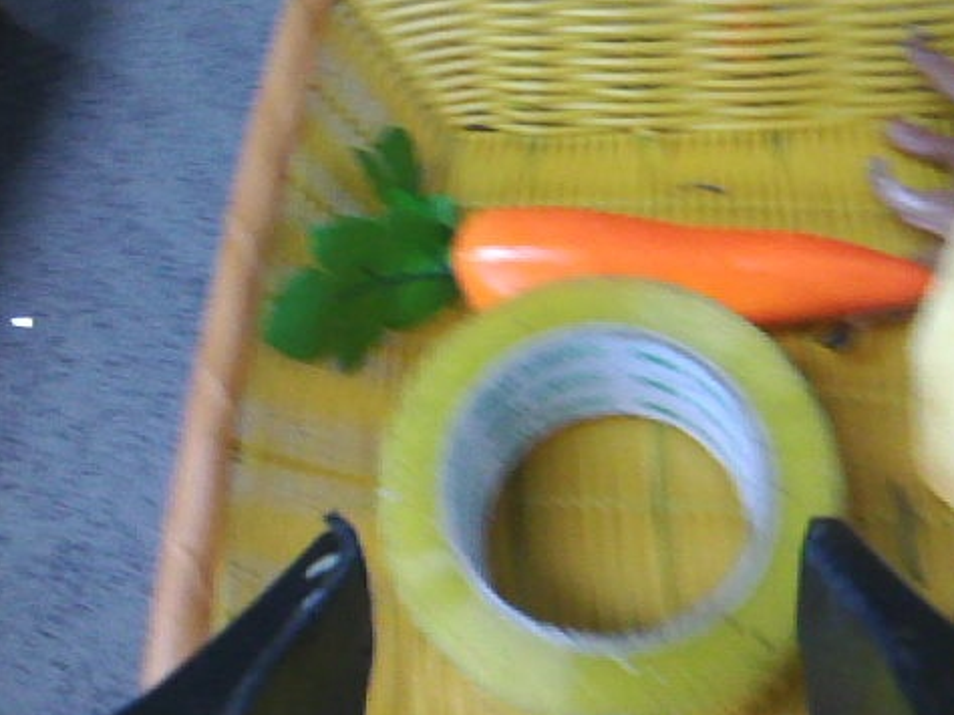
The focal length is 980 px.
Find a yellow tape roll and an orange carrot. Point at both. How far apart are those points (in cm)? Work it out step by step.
Yellow tape roll: pixel (588, 347), depth ≈ 26.5 cm
Orange carrot: pixel (771, 274), depth ≈ 29.0 cm
Offset in the image plane ≈ 5.8 cm
Depth offset = 29.0 − 26.5 = 2.5 cm
Total distance = √(offset in the image plane² + depth offset²) = √(5.8² + 2.5²) = 6.3 cm
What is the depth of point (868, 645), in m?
0.089
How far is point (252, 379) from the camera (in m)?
0.264
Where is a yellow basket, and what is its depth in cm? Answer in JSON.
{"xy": [691, 65], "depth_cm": 34.2}
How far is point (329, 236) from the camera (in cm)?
28.0
